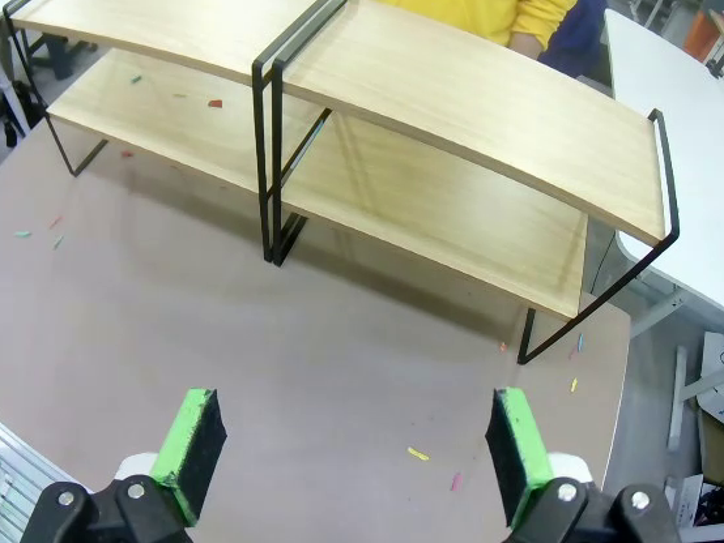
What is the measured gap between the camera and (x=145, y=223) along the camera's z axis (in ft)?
2.284

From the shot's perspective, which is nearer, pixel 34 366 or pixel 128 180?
pixel 34 366

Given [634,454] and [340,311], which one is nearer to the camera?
[340,311]

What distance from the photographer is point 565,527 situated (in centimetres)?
7.6

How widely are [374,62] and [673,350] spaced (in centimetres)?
195.5

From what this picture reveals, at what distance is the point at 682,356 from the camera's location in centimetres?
166.9

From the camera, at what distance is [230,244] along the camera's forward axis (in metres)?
0.701

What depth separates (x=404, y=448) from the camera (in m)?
0.596

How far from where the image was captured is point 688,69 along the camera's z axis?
130.3 cm

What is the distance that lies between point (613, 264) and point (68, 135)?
1973 mm

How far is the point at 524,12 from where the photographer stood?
2.539 feet

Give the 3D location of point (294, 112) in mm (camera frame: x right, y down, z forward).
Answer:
(-95, -226, 640)

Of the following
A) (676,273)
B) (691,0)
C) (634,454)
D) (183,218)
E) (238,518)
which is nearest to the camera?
(238,518)

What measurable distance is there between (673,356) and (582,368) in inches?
57.25

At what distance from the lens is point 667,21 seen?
2.552 m

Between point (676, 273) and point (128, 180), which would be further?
point (676, 273)

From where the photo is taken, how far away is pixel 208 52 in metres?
0.414

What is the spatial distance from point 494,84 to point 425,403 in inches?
16.58

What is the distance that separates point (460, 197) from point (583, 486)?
21.32 inches

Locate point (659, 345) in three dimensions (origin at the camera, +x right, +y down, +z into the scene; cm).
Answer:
(128.2, 31.7, 173.3)

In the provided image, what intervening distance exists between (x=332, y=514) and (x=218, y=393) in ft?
0.716

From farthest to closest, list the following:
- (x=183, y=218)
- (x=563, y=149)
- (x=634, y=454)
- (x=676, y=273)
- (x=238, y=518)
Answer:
1. (x=634, y=454)
2. (x=676, y=273)
3. (x=183, y=218)
4. (x=238, y=518)
5. (x=563, y=149)

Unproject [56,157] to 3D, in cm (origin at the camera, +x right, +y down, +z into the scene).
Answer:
(-56.7, -21.4, 73.1)
